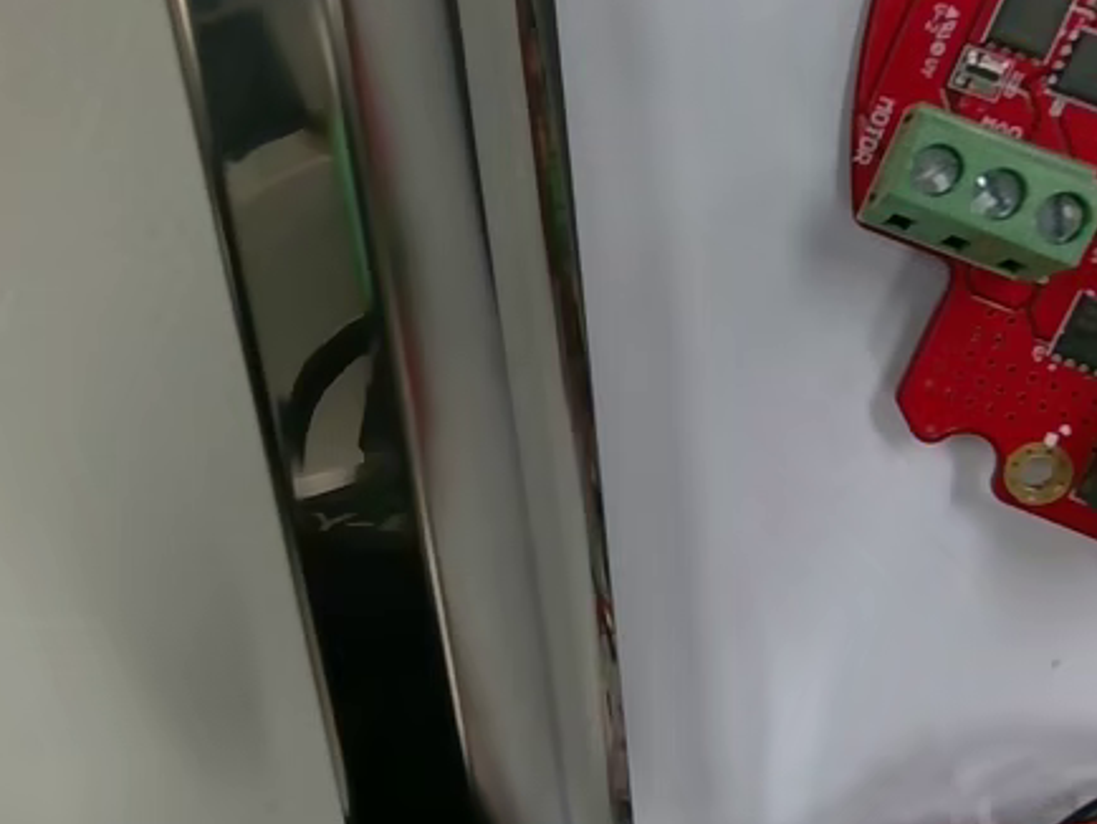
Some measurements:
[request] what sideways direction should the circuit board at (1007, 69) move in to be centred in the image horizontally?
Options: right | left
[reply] left
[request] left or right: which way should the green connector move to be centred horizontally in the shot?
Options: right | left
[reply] left
